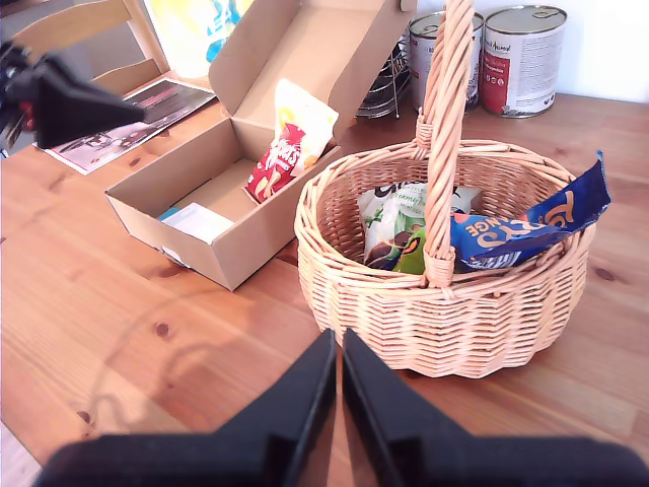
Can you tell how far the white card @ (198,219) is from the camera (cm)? about 58.1 cm
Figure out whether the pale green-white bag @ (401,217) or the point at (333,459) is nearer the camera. the point at (333,459)
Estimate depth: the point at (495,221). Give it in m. about 0.293 m
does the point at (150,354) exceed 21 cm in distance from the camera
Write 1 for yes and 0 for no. 1
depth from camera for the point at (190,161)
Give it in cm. about 61.2 cm
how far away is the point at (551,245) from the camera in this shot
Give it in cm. about 27.7 cm
